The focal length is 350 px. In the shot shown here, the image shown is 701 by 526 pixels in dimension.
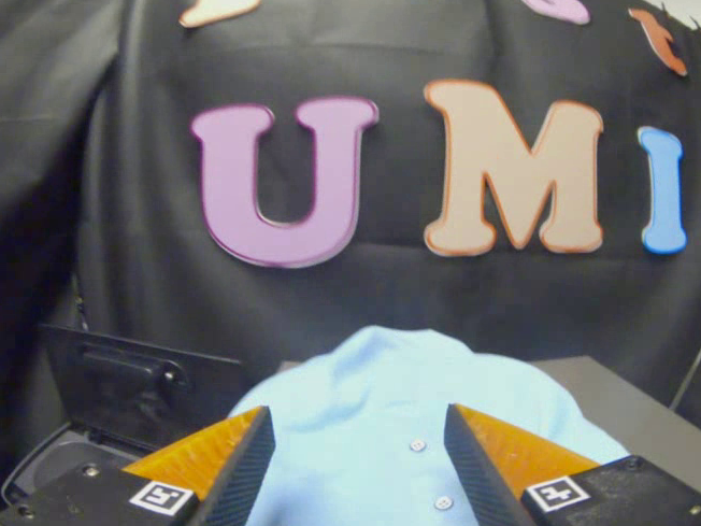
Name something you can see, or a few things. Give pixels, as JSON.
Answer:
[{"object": "light blue buttoned shirt", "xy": [382, 404]}, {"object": "grey table", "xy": [644, 421]}, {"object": "washing machine", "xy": [68, 459]}]

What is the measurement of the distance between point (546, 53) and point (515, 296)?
48.6 cm

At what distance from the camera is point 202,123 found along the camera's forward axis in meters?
0.488

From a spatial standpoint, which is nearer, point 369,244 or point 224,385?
point 224,385

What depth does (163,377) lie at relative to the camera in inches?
13.74

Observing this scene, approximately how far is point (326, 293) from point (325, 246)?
0.261 ft

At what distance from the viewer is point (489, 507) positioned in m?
0.074

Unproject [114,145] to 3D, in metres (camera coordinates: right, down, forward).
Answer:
(-0.424, -0.240, 0.493)

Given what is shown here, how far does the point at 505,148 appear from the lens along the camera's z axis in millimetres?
451

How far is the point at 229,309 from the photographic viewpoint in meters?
0.545

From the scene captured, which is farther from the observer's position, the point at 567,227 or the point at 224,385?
the point at 567,227

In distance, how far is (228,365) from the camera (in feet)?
1.161

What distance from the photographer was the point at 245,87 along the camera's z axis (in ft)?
1.545

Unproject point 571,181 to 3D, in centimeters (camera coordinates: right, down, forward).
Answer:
(34.4, -14.9, 46.0)

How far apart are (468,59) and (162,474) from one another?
616 mm

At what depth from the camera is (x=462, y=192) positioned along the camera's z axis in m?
0.465

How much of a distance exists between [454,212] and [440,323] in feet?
0.628
